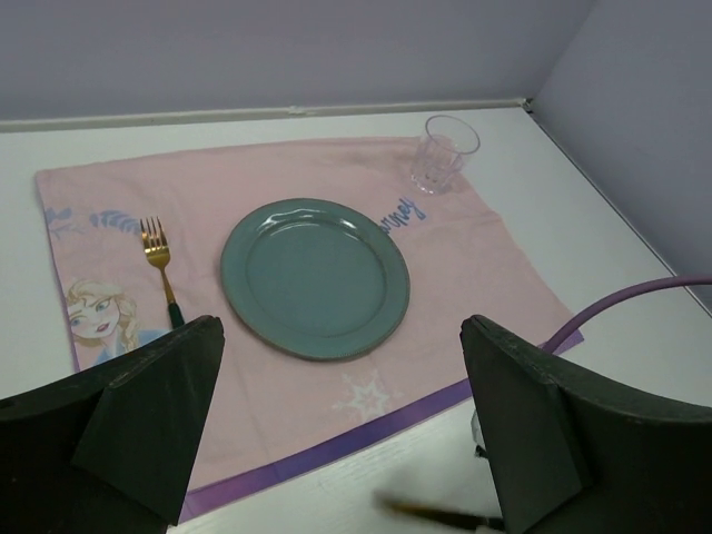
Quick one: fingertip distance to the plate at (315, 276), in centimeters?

36.3

